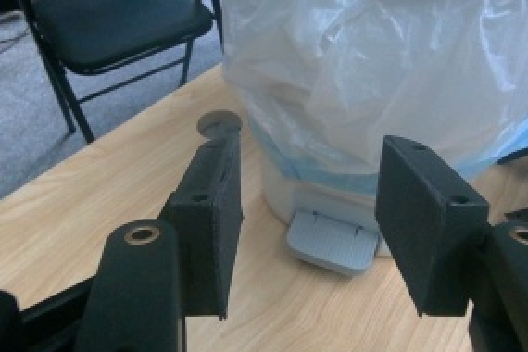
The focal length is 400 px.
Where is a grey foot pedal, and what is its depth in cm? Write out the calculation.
Position in the image: (330, 243)
Endpoints: (289, 229), (373, 257)
Size in pixels = √((373 - 289)² + (257 - 229)²) = 89 px
Physical size ≈ 6.7 cm
Depth = focal length × physical size / size in pixels = 400 × 6.7 / 89 = 30.1 cm
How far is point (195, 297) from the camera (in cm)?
8.1
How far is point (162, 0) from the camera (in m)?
0.991
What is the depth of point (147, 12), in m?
0.953
